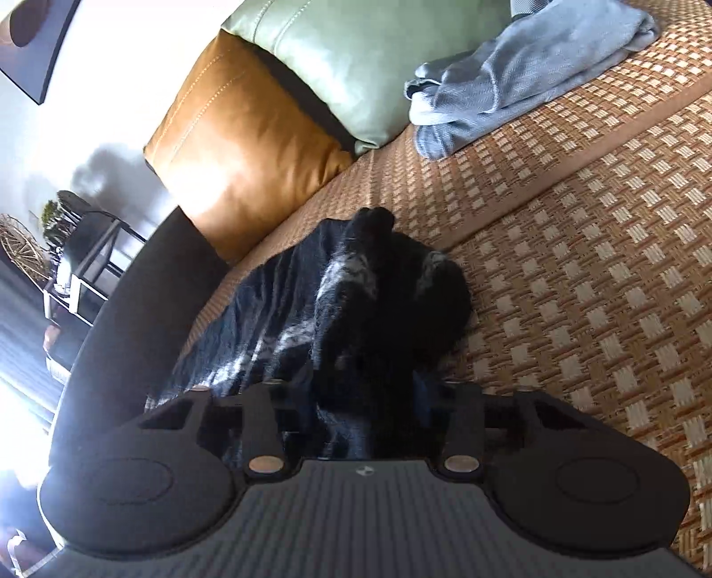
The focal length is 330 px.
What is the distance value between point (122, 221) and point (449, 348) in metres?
1.312

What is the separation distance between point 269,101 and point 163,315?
0.538 m

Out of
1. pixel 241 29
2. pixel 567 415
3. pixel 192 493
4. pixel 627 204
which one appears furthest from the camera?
pixel 241 29

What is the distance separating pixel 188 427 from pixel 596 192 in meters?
0.185

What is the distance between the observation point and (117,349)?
58.1cm

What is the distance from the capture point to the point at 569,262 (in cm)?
12.2

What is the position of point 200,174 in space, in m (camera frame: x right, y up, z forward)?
(-0.338, 0.248, 0.582)

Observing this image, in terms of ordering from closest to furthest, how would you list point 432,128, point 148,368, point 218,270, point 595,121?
1. point 595,121
2. point 432,128
3. point 148,368
4. point 218,270

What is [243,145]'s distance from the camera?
52.1 centimetres

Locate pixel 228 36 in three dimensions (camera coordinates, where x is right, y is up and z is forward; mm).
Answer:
(-257, 486, 435)

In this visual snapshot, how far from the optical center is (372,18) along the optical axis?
358mm

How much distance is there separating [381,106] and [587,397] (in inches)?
19.53

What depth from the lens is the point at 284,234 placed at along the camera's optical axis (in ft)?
1.807

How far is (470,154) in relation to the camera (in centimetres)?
23.8

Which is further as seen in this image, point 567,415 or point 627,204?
point 627,204

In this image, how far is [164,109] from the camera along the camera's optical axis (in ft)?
2.230

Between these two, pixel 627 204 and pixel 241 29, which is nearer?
pixel 627 204

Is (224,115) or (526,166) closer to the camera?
(526,166)

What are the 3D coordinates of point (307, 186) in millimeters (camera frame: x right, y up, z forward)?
(-105, 197, 564)

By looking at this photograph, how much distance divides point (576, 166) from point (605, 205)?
3.9cm

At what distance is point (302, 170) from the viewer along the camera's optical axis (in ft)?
1.793

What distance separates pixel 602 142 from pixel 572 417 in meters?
0.160

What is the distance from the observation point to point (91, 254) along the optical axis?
2.638 feet
